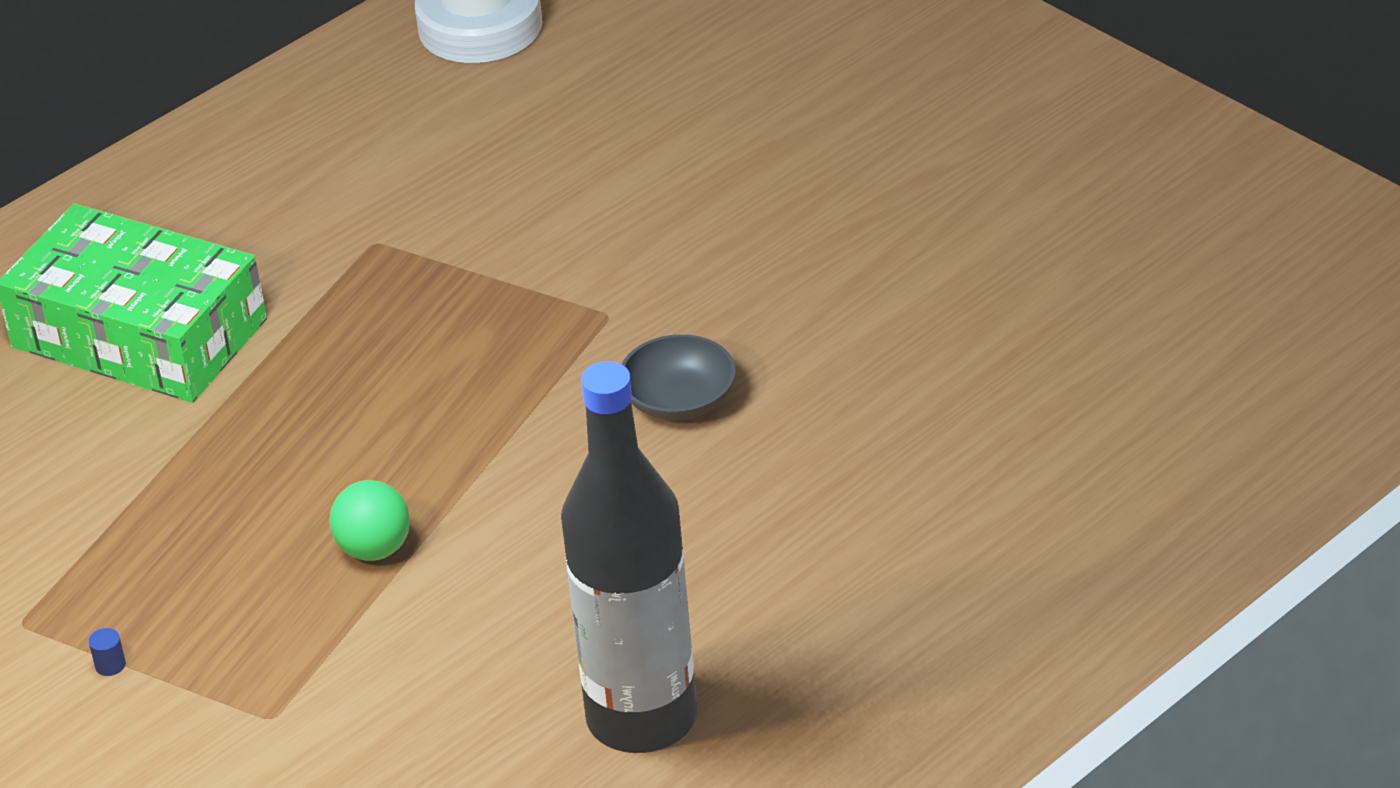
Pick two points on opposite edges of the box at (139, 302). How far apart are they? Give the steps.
Physical size ~ 18.7 cm
Edges: (14, 264), (250, 337)
Size in the image = sqrt((250 - 14)**2 + (337 - 264)**2) = 247 px
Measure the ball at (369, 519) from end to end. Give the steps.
Physical size ~ 5.5 cm
Edges: (341, 548), (397, 492)
Size in the image = sqrt((397 - 341)**2 + (548 - 492)**2) = 79 px
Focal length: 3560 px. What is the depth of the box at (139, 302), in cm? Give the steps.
Distance from the camera = focal length * physical size / size in the image = 3560 * 18.7 / 247 = 269.5 cm
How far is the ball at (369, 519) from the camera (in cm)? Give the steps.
Distance from the camera = focal length * physical size / size in the image = 3560 * 5.5 / 79 = 247.8 cm
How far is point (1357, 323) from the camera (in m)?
2.659
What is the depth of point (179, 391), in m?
2.671
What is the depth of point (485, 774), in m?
2.374
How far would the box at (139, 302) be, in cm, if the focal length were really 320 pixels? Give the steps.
Distance from the camera = focal length * physical size / size in the image = 320 * 18.7 / 247 = 24.2 cm
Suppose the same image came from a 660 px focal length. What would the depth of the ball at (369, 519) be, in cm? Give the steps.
Distance from the camera = focal length * physical size / size in the image = 660 * 5.5 / 79 = 45.9 cm
